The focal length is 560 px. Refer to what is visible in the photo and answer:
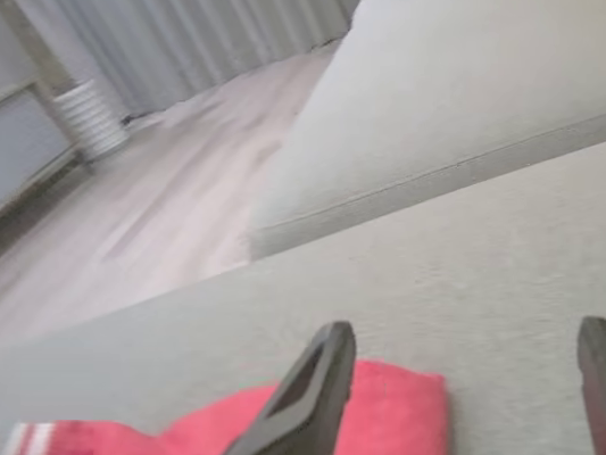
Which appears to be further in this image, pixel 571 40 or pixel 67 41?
pixel 67 41

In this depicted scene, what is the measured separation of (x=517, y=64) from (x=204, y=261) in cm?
110.7

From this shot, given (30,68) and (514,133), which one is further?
(30,68)

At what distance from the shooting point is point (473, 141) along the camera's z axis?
1.849 feet

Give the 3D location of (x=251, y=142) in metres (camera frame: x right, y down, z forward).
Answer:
(-0.185, -0.328, 2.394)

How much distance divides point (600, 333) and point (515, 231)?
24.6 centimetres

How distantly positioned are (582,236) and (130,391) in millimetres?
291

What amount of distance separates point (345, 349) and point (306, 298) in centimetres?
27.0

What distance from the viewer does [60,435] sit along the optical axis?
0.919 ft

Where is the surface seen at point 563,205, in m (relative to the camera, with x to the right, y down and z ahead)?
(0.158, -0.016, 0.323)

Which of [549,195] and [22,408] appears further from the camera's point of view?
[22,408]

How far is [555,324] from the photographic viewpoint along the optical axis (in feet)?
0.784

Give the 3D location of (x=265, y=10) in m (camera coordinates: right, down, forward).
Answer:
(-0.198, -1.308, 3.746)

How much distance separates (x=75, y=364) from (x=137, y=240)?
5.151 feet

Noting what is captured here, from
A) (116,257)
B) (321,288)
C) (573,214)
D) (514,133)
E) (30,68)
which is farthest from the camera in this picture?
(30,68)

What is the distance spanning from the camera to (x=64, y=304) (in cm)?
182.6

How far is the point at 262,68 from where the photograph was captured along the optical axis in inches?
152.04

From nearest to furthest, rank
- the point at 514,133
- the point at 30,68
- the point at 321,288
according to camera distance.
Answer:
the point at 321,288 → the point at 514,133 → the point at 30,68

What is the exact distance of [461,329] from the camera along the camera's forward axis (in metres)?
0.268

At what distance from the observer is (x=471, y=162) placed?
555mm

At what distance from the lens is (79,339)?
0.510 m

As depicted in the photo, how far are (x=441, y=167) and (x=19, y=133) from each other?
2763 millimetres

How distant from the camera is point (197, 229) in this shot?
5.979 feet
